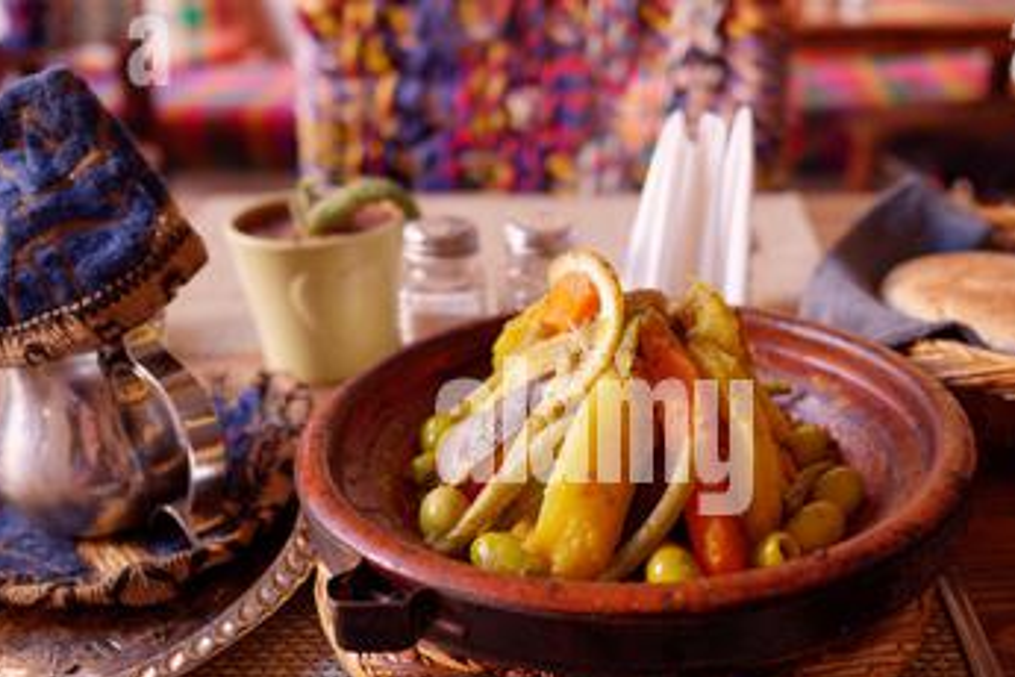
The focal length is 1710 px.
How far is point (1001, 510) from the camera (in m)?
0.822
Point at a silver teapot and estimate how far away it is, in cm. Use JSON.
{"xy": [110, 442], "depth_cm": 75.5}
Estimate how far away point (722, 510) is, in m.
0.667
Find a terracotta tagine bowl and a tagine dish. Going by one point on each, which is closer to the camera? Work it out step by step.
Terracotta tagine bowl: pixel (634, 613), depth ≈ 58.9 cm
Tagine dish: pixel (628, 445), depth ≈ 66.1 cm
Compare the depths: 58.9 < 66.1
Closer: terracotta tagine bowl
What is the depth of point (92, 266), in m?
0.707
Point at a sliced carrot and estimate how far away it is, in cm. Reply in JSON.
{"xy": [698, 525], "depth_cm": 66.8}
